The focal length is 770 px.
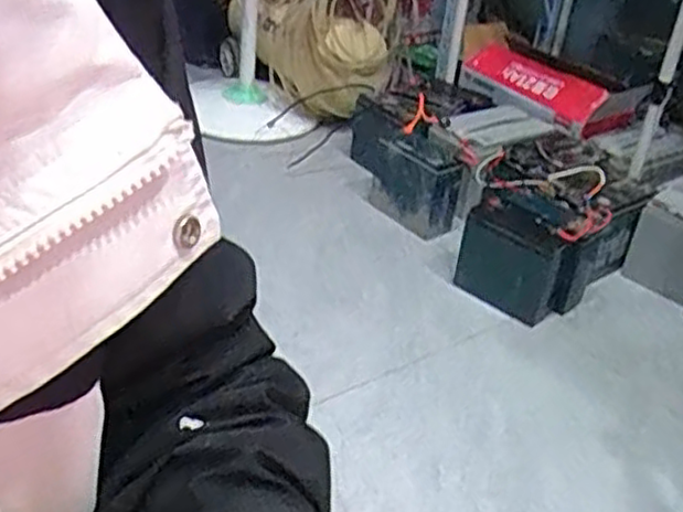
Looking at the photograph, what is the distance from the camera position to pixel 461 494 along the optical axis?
1060mm

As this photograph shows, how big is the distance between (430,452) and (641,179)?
781 mm

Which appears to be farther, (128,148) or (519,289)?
(519,289)

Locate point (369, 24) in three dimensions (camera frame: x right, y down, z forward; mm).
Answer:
(68, -566, 1878)

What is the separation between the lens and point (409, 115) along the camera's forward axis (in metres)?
1.689

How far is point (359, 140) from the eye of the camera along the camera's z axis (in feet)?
5.807

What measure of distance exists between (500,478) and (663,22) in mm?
1061

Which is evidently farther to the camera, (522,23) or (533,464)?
(522,23)

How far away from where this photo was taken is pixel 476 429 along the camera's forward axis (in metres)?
1.134

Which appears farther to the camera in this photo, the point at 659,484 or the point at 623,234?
the point at 623,234

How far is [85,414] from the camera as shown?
28.8 cm

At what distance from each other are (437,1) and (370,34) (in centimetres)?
28.3

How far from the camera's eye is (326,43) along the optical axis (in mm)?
1858

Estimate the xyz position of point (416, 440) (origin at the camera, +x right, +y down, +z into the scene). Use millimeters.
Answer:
(113, 278, 1148)

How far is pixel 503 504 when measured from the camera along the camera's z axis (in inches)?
40.64

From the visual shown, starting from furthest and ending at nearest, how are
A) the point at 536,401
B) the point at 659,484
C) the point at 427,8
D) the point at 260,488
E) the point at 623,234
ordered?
the point at 427,8, the point at 623,234, the point at 536,401, the point at 659,484, the point at 260,488

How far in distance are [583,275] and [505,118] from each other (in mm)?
421

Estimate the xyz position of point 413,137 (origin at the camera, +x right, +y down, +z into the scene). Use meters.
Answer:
(0.152, -0.250, 1.611)

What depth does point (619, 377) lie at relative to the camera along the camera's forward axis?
128.8 cm

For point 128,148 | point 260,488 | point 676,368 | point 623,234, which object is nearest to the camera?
point 128,148

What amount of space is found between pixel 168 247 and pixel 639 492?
37.93 inches

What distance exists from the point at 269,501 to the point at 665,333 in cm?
125.9

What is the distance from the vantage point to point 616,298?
145.9 centimetres
